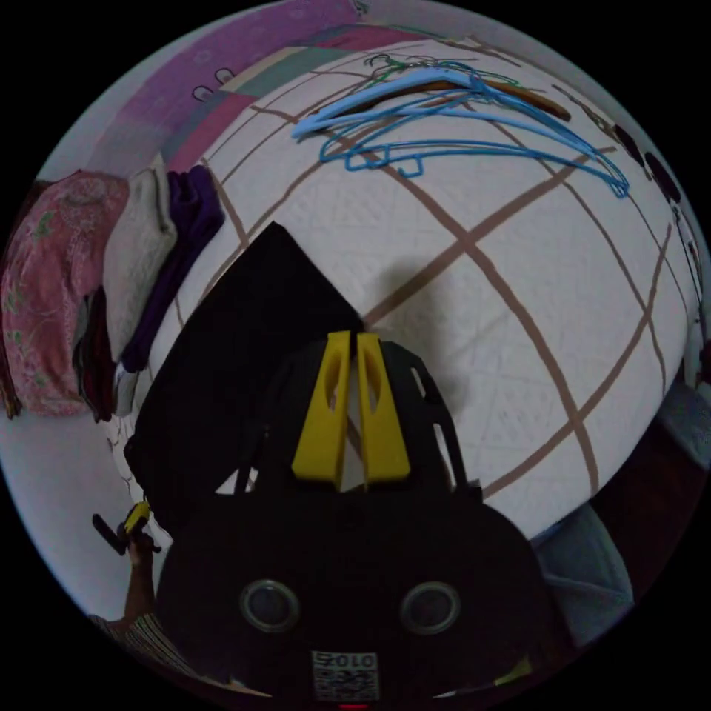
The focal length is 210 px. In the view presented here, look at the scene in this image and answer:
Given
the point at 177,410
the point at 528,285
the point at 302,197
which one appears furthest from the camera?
the point at 177,410

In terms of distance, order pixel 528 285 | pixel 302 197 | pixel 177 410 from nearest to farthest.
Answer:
1. pixel 528 285
2. pixel 302 197
3. pixel 177 410

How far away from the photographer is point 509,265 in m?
0.137

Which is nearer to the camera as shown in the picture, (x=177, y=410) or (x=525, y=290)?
(x=525, y=290)

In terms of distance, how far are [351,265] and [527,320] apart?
0.161 metres

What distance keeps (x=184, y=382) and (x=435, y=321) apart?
345mm

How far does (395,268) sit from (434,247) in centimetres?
3.9

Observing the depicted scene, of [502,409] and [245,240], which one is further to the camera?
[245,240]

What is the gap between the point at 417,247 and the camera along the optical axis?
0.159 metres

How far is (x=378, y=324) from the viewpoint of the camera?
173 mm

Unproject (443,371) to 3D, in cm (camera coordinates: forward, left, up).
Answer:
(15.9, -7.0, -0.7)

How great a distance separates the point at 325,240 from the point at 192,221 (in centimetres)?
23.6

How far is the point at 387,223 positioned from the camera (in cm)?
16.4

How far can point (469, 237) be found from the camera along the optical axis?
0.476 feet

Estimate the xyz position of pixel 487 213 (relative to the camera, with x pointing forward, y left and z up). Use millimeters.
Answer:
(137, -119, 135)

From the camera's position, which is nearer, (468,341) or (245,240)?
(468,341)

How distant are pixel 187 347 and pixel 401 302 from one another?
30.1 cm

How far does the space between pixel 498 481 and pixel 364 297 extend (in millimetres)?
207

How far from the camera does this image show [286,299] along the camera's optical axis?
0.646 ft

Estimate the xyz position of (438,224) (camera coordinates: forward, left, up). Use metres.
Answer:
(0.152, -0.072, 0.122)

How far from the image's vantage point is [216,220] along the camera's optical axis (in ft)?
0.729

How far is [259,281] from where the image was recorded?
0.203 meters

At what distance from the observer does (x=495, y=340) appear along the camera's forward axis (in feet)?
0.476
